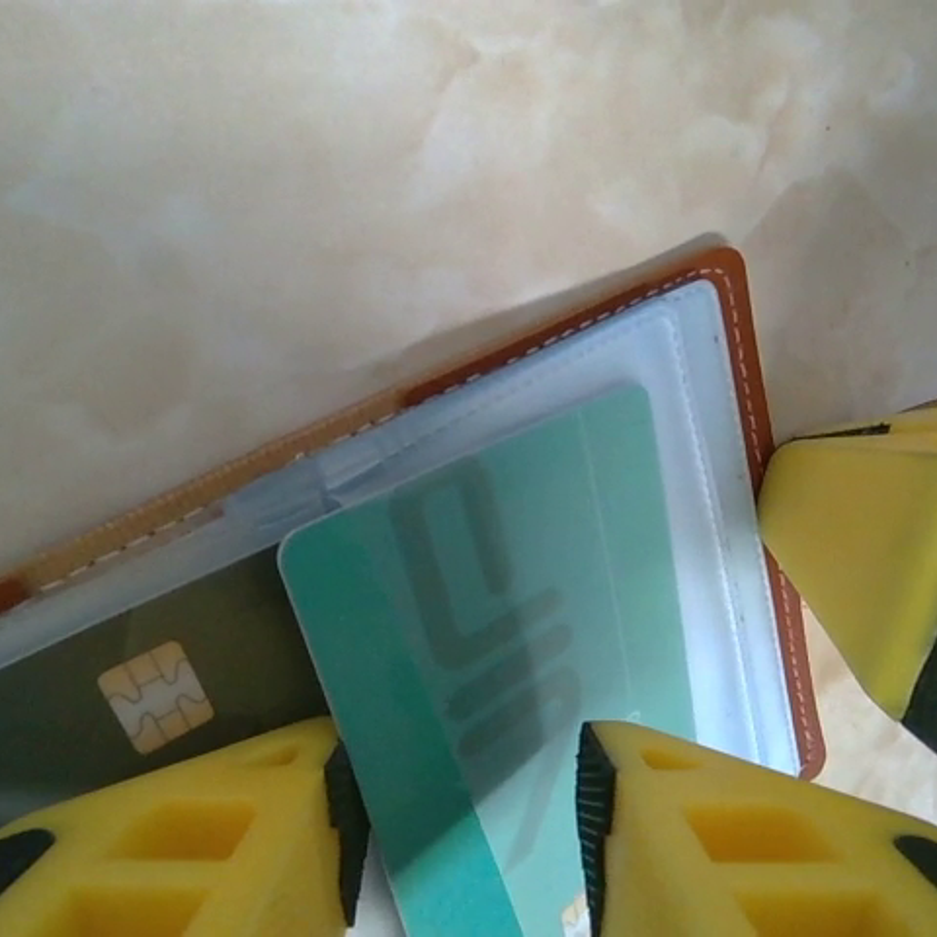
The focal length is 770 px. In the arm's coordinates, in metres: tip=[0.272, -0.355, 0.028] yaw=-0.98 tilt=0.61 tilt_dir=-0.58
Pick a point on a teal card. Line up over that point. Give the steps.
Teal card: at (481, 643)
Where the gripper would land: (471, 752)
Error right in the image ≈ 0.003 m
Error up in the image ≈ 0.013 m
Image right, in the arm's axes = (cos(yaw), sin(yaw)) = (cos(-0.98), sin(-0.98)) = (0.557, -0.830)
Image up, in the arm's axes = (-sin(yaw), cos(yaw)) = (0.830, 0.557)
Move = error right × image right + error up × image up = 0.003 × (0.557, -0.830) + 0.013 × (0.830, 0.557) = (0.012, 0.005) m
Target = tip + move = (0.272, -0.355) + (0.012, 0.005) = (0.284, -0.350) m
Length of the move = √(0.012² + 0.005²) = 0.013 m
Lined up before moving (within 0.02 m)? 0.013 < 0.02, so yes
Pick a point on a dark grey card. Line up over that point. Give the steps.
Dark grey card: at (32, 723)
Where the gripper would land: (471, 752)
Error right in the image ≈ -0.046 m
Error up in the image ≈ 0.013 m
Image right, in the arm's axes = (cos(yaw), sin(yaw)) = (cos(-0.98), sin(-0.98)) = (0.557, -0.830)
Image up, in the arm's axes = (-sin(yaw), cos(yaw)) = (0.830, 0.557)
Move = error right × image right + error up × image up = -0.046 × (0.557, -0.830) + 0.013 × (0.830, 0.557) = (-0.015, 0.045) m
Target = tip + move = (0.272, -0.355) + (-0.015, 0.045) = (0.257, -0.310) m
Length of the move = √((-0.015)² + 0.045²) = 0.047 m
Lined up before moving (within 0.02 m)? 0.047 ≥ 0.02, so no
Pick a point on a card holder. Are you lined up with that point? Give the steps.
Card holder: at (750, 389)
Where the gripper would land: (471, 752)
Error right in the image ≈ 0.058 m
Error up in the image ≈ 0.040 m
Image right, in the arm's axes = (cos(yaw), sin(yaw)) = (cos(-0.98), sin(-0.98)) = (0.557, -0.830)
Image up, in the arm's axes = (-sin(yaw), cos(yaw)) = (0.830, 0.557)
Move = error right × image right + error up × image up = 0.058 × (0.557, -0.830) + 0.040 × (0.830, 0.557) = (0.066, -0.026) m
Target = tip + move = (0.272, -0.355) + (0.066, -0.026) = (0.338, -0.381) m
Length of the move = √(0.066² + (-0.026)²) = 0.071 m
Lined up (within 0.02 m)? 0.071 ≥ 0.02, so no
